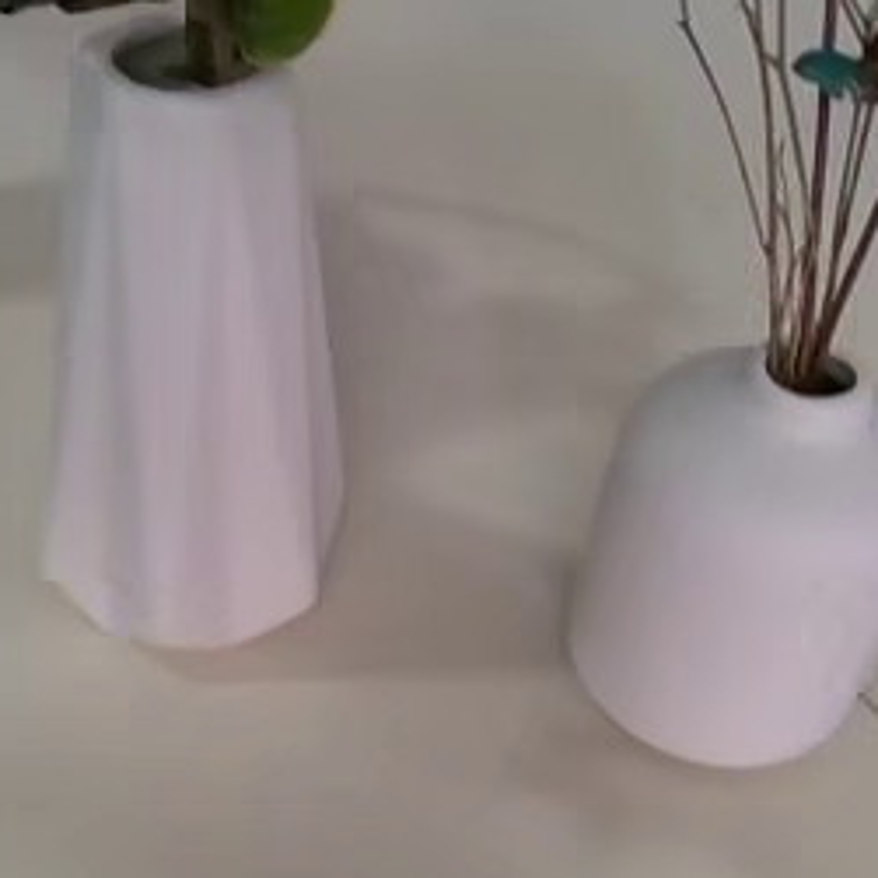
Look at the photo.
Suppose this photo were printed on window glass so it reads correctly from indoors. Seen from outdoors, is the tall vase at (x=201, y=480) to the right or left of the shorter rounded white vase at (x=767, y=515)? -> right
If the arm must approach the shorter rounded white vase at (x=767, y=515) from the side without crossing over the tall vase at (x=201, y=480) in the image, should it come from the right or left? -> right
